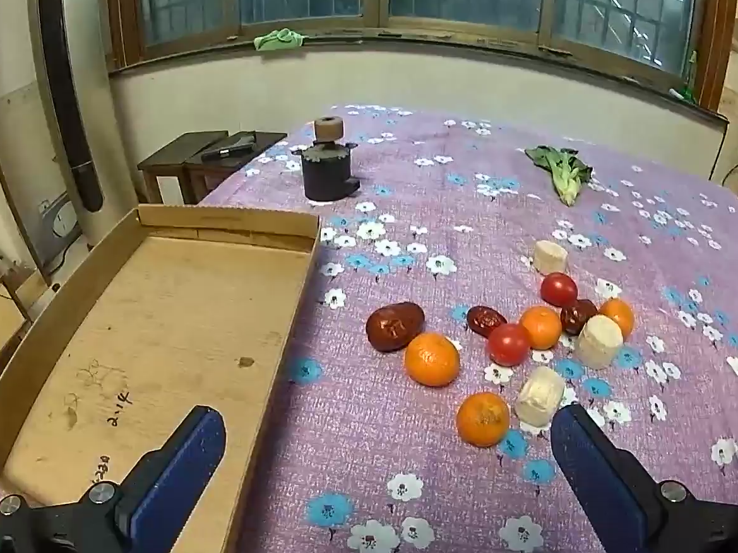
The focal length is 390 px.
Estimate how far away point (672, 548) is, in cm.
4.6
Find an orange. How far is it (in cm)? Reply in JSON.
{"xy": [432, 359], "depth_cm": 23.9}
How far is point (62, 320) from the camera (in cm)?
23.8
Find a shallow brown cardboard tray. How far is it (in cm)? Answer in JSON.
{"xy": [179, 310], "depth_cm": 28.5}
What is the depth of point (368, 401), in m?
0.24
